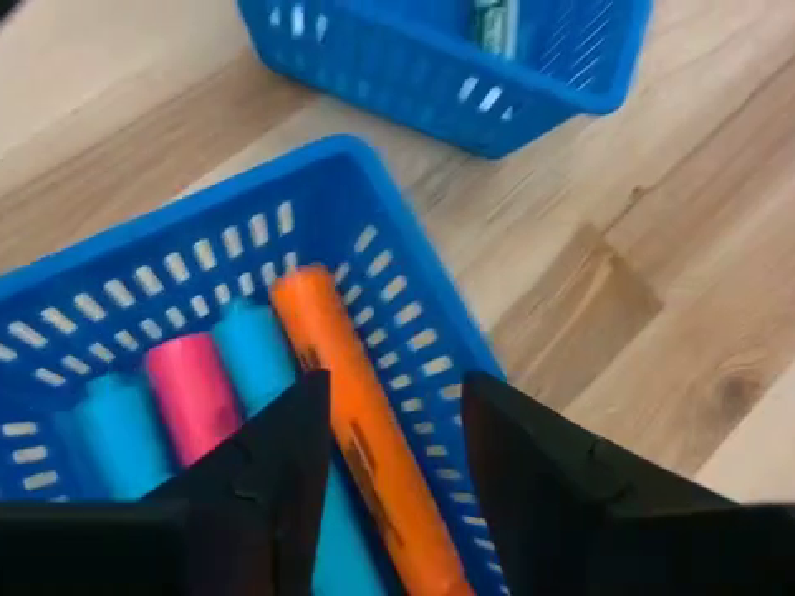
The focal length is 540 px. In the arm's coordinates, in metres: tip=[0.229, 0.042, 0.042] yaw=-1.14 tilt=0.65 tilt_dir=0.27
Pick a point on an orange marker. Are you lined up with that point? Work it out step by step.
Orange marker: at (356, 421)
Spot straight below the gripper: (383, 407)
Gap right in the image ≈ -0.007 m
Gap up in the image ≈ -0.002 m
Image right, in the arm's axes = (cos(yaw), sin(yaw)) = (cos(-1.14), sin(-1.14)) = (0.418, -0.909)
Image up, in the arm's axes = (-sin(yaw), cos(yaw)) = (0.909, 0.418)
Move = gap right × image right + gap up × image up = -0.007 × (0.418, -0.909) + (-0.002) × (0.909, 0.418) = (-0.005, 0.006) m
Target = tip + move = (0.229, 0.042) + (-0.005, 0.006) = (0.224, 0.048) m
Length of the move = √((-0.005)² + 0.006²) = 0.008 m
Lined up (within 0.02 m)? 0.008 < 0.02, so yes
